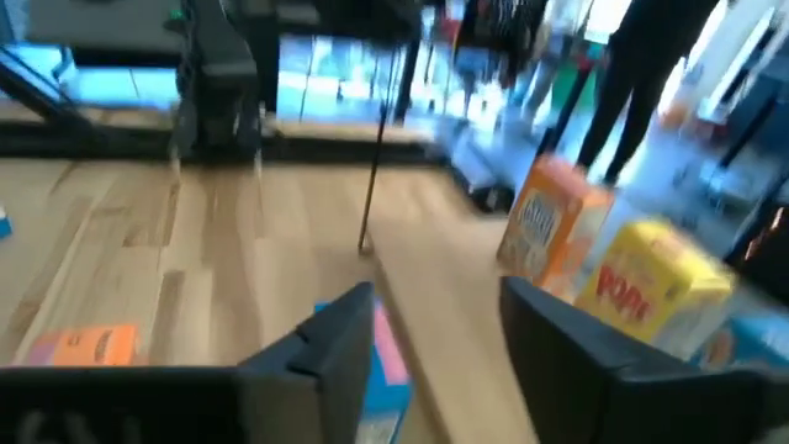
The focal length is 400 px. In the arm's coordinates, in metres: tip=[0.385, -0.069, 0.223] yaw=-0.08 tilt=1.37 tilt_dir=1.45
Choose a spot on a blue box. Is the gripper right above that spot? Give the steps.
Blue box: at (385, 363)
Where the gripper would land: below the picture
Gap right in the picture ≈ 0.002 m
Gap up in the picture ≈ 0.061 m
Picture right, in the arm's axes = (cos(yaw), sin(yaw)) = (cos(-0.08), sin(-0.08)) = (0.997, -0.080)
Picture up, in the arm's axes = (-sin(yaw), cos(yaw)) = (0.080, 0.997)
Move = gap right × picture right + gap up × picture up = 0.002 × (0.997, -0.080) + 0.061 × (0.080, 0.997) = (0.007, 0.061) m
Target = tip + move = (0.385, -0.069) + (0.007, 0.061) = (0.392, -0.008) m
Length of the move = √(0.007² + 0.061²) = 0.061 m
Lined up (within 0.02 m)? 0.061 ≥ 0.02, so no
